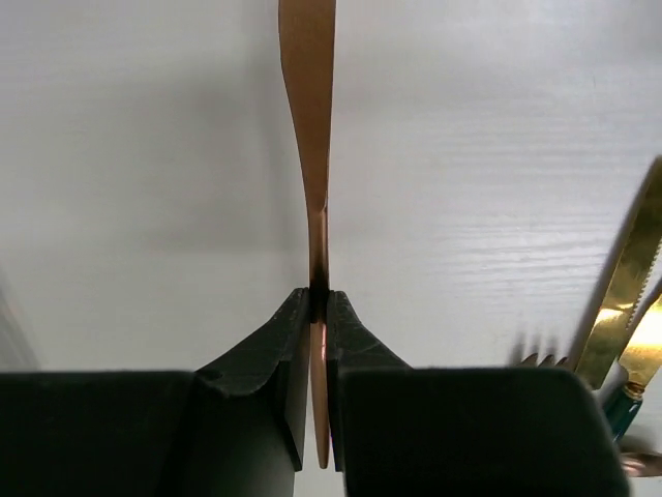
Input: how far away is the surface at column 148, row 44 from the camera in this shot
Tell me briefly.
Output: I'd say 15.2 centimetres.
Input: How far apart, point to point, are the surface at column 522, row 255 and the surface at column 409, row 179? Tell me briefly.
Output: 5.8 centimetres
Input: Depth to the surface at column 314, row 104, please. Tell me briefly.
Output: Around 12.4 centimetres.
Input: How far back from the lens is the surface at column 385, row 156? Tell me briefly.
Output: I'd say 16.0 centimetres.
